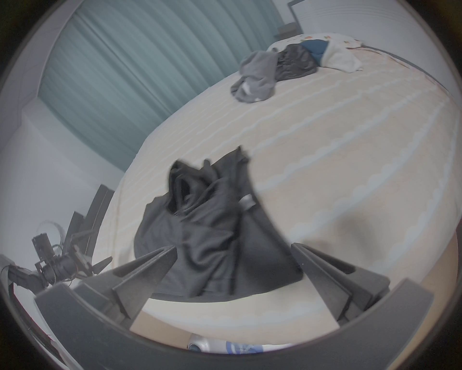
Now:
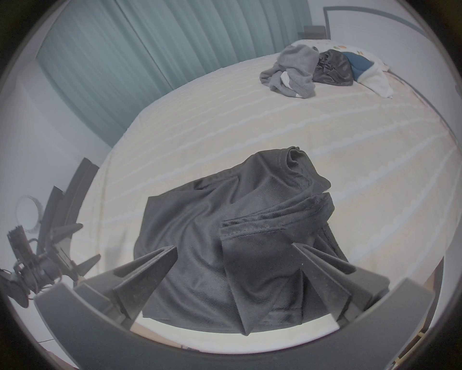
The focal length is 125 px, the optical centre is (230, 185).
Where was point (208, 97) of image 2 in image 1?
[193, 118]
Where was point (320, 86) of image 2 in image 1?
[281, 84]
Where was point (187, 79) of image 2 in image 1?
[182, 102]
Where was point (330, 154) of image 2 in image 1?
[273, 143]
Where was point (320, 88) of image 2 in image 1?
[281, 85]
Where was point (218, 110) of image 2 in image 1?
[197, 129]
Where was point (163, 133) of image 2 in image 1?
[160, 155]
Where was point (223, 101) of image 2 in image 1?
[203, 119]
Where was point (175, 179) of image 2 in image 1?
[164, 189]
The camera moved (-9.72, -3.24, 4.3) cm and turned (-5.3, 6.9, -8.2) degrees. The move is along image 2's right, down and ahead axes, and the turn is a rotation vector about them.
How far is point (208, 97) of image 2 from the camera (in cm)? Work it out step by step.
Same point in image 1: (193, 118)
Lens distortion: too large to triangulate
Estimated depth ~ 44.1 cm
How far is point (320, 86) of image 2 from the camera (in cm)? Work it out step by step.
Same point in image 1: (281, 84)
Lens distortion: too large to triangulate
Estimated depth ~ 26.5 cm
